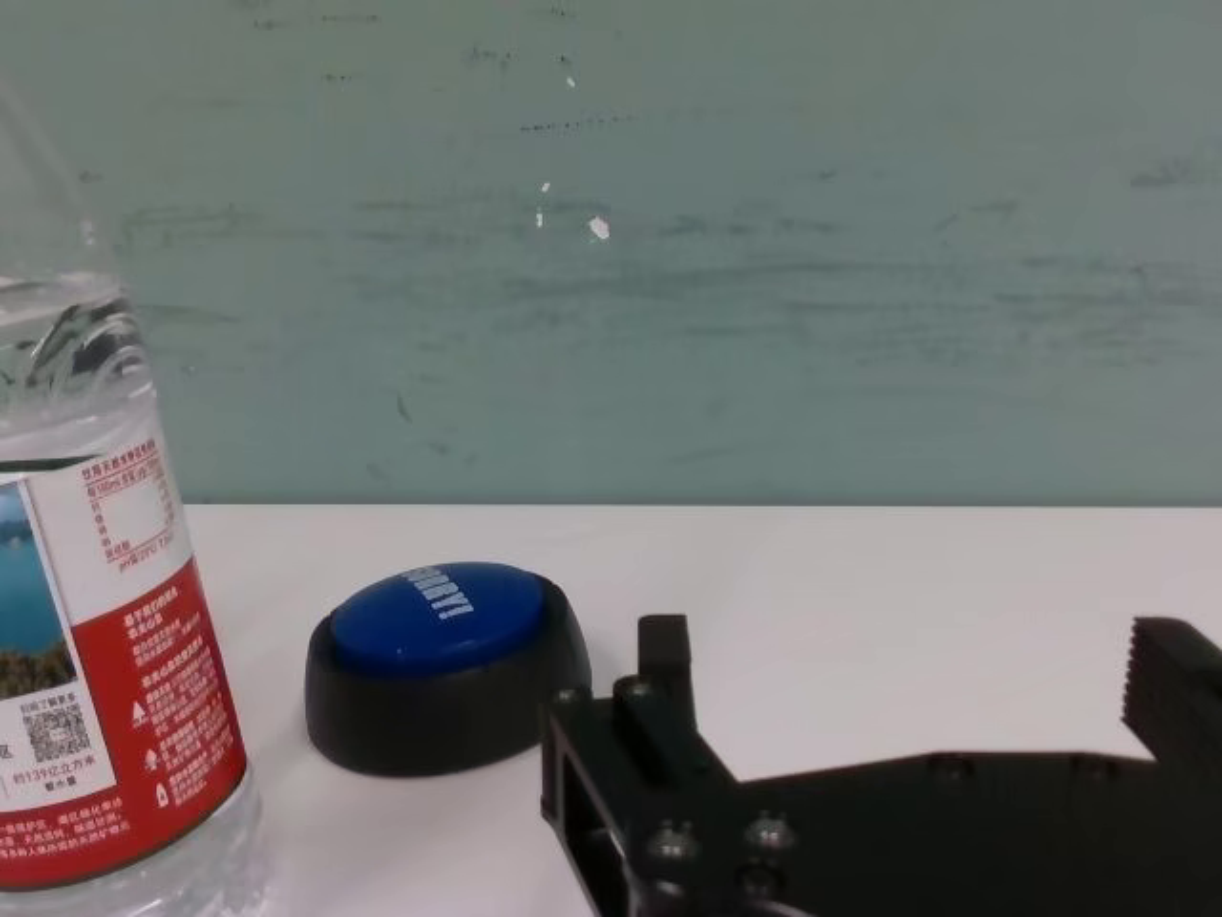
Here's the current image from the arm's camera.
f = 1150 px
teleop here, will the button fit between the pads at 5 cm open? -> no
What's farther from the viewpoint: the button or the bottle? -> the button
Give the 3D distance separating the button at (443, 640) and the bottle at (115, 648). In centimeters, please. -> approximately 10.9 cm
